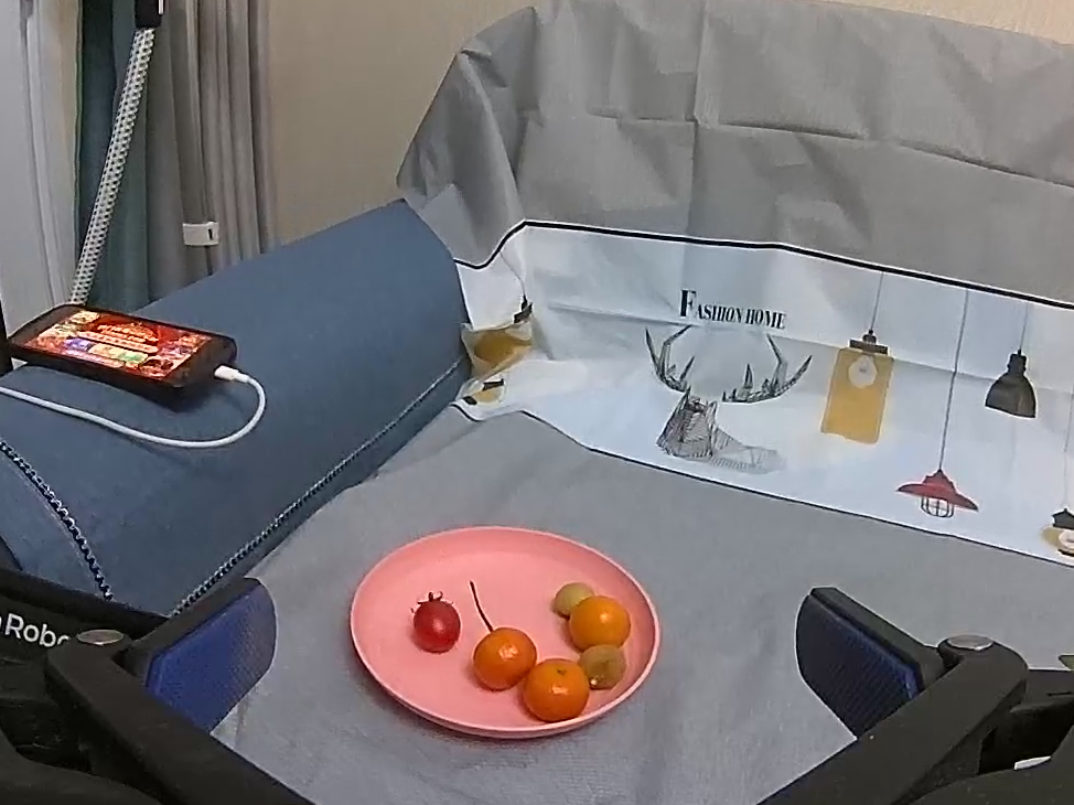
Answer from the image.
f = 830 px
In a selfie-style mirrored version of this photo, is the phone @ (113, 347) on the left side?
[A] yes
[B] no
[B] no
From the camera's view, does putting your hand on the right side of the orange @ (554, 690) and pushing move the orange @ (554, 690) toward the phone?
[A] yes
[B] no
[A] yes
